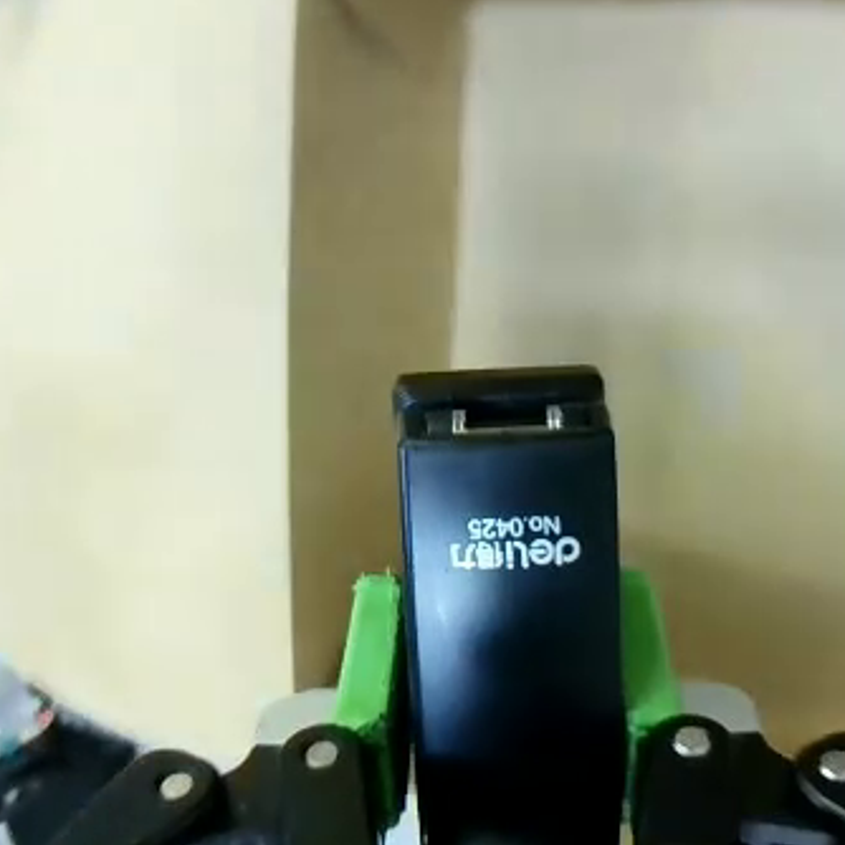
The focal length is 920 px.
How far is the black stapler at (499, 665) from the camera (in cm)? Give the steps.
Real size ≈ 2.7 cm
Edges: (407, 669), (622, 660)
Apparent size = √((622 − 407)² + (669 − 660)²) = 215 px
Distance = focal length × real size ÷ apparent size = 920 × 2.7 ÷ 215 = 11.6 cm
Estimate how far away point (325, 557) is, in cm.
24.5
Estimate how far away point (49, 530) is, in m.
0.279
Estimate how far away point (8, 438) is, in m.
0.288
